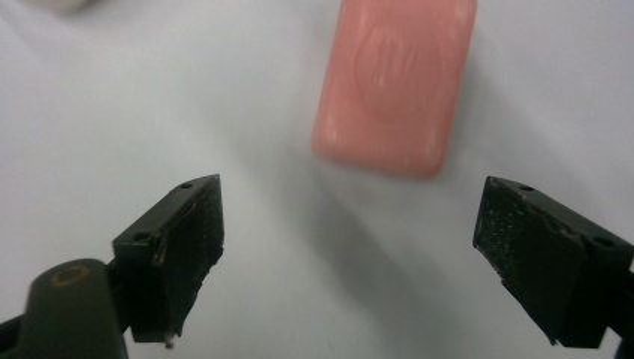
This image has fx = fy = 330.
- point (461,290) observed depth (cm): 15
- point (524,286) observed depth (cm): 8
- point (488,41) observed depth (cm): 15
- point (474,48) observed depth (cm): 15
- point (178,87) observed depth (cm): 15
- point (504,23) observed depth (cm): 15
